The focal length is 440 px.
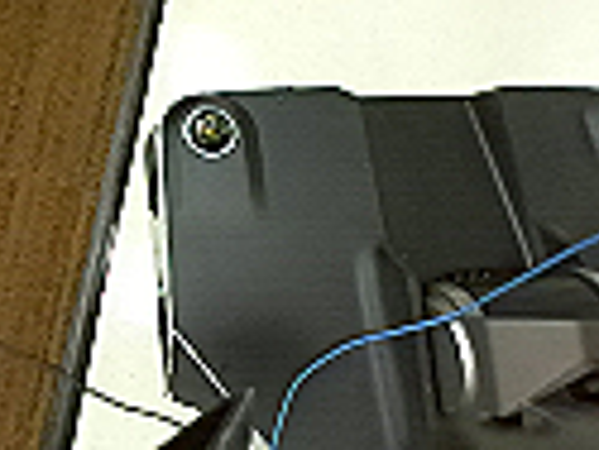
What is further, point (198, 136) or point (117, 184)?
point (117, 184)

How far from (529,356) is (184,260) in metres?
0.298

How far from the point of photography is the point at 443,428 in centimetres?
35.0

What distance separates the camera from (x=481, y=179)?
53.2 centimetres

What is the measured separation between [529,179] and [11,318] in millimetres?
718

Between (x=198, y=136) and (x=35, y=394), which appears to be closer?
(x=198, y=136)

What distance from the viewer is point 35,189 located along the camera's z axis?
66.1cm

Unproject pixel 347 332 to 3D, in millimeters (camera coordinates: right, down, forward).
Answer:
(45, 100, 402)

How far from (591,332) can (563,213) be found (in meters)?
0.285

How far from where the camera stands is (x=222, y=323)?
0.400 metres

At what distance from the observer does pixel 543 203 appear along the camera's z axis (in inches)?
20.15

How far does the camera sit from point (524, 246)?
1.666 feet

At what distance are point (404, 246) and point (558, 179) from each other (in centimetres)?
21.9

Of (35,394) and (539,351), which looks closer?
(539,351)

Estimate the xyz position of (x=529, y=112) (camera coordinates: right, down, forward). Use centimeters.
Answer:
(28.7, -14.1, 53.5)

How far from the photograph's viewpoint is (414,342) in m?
0.382

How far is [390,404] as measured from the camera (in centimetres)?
38.5

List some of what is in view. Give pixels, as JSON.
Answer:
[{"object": "blue cable", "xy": [385, 332]}]
